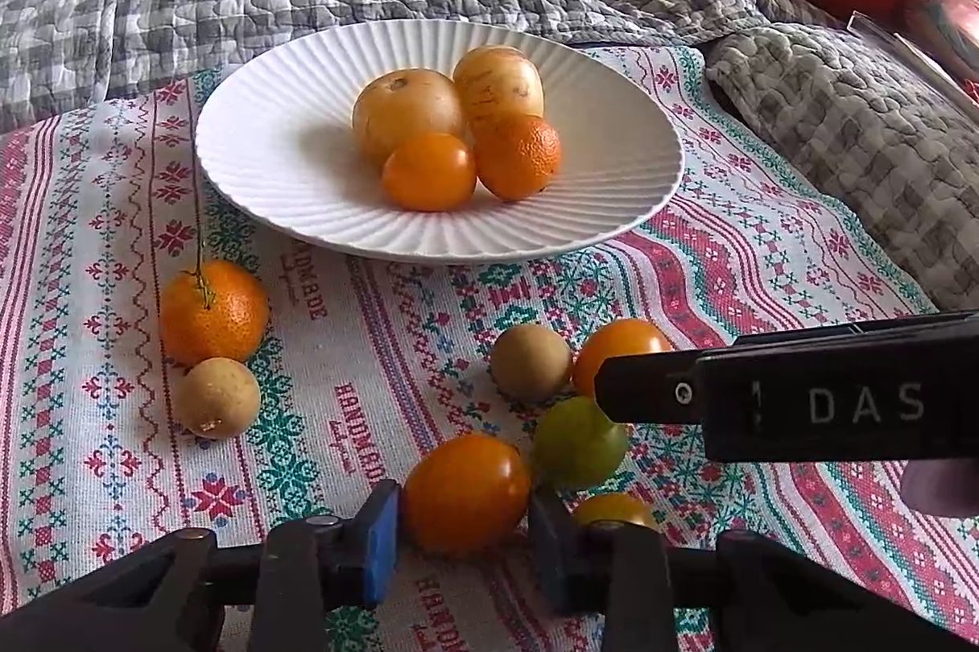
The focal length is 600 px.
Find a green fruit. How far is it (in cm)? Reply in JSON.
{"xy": [578, 447], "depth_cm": 16.5}
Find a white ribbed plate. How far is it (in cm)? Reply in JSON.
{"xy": [274, 135], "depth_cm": 24.7}
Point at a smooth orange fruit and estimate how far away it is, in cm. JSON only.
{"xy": [216, 313], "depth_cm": 17.8}
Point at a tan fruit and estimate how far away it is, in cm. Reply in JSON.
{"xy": [408, 102], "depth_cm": 24.0}
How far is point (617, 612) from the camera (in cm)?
7.4
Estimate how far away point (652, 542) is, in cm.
9.6
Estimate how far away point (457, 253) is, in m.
0.181
